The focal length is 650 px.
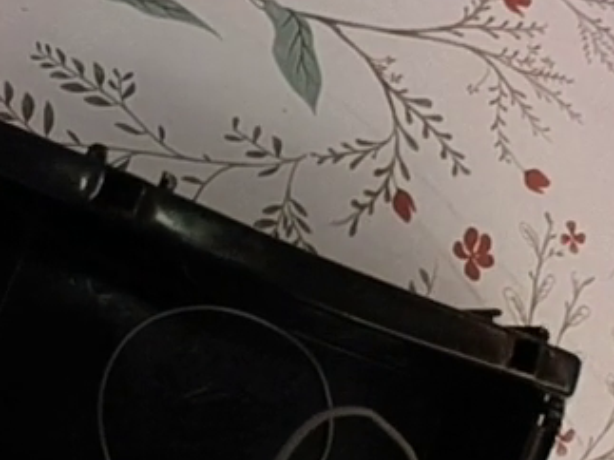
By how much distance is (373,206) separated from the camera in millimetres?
211

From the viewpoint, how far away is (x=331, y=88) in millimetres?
211

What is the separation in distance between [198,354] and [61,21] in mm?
112

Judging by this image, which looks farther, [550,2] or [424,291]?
[550,2]

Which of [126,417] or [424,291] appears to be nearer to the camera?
[126,417]

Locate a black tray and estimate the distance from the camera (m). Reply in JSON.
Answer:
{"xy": [270, 249], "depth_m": 0.121}

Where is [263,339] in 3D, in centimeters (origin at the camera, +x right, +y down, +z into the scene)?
(-1.3, 3.2, 18.8)

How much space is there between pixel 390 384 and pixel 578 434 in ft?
0.291

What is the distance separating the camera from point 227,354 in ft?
0.606

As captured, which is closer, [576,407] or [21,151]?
[21,151]

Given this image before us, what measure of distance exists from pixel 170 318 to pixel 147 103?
0.066 meters

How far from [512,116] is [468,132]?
0.021 metres

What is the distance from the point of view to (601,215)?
0.785 ft

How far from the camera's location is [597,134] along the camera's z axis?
243 mm

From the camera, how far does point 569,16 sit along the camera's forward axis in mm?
247

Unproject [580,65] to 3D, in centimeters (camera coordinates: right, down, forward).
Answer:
(11.3, -6.6, 24.5)

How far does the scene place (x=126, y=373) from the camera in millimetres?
176

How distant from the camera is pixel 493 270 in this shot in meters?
0.221

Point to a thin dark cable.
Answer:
[210,308]
